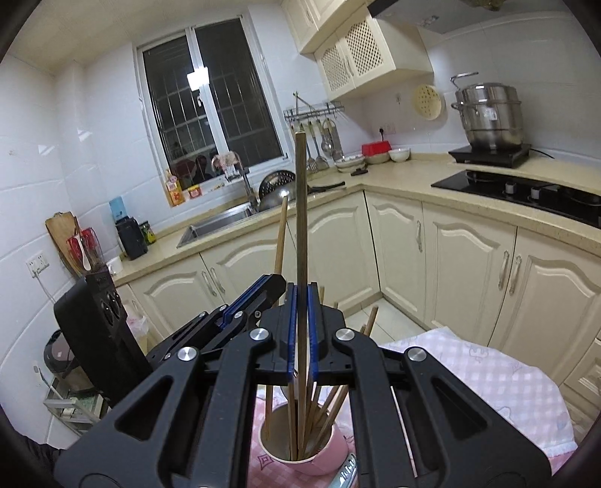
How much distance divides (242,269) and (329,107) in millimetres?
1301

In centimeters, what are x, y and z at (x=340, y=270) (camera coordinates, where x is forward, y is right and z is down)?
(124.6, 20.6, 21.3)

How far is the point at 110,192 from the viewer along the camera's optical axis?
114.1 cm

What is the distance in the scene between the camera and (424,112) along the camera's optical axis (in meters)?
1.116

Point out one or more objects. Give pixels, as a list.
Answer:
- pink cup (319, 458)
- darker wooden chopstick (300, 210)
- sink (218, 222)
- pink checked tablecloth (488, 375)
- teal utensil (347, 469)
- black hob (526, 191)

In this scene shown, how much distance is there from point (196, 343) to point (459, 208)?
767mm

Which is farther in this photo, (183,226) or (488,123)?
(183,226)

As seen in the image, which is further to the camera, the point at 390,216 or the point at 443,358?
the point at 390,216

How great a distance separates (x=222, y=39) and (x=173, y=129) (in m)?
0.806

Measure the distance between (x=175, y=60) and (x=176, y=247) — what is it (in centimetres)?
139.2

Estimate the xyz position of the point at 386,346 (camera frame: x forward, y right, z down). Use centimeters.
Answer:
(34.7, 14.5, 19.9)

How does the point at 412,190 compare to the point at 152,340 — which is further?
the point at 152,340

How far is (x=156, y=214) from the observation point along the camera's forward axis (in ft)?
4.402

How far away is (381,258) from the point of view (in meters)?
1.255

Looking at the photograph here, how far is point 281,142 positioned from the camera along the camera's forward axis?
160.0 cm

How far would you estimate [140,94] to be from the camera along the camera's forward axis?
110.3cm

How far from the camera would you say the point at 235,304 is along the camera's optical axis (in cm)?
16.1

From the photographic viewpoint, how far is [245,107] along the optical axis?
1.459 m
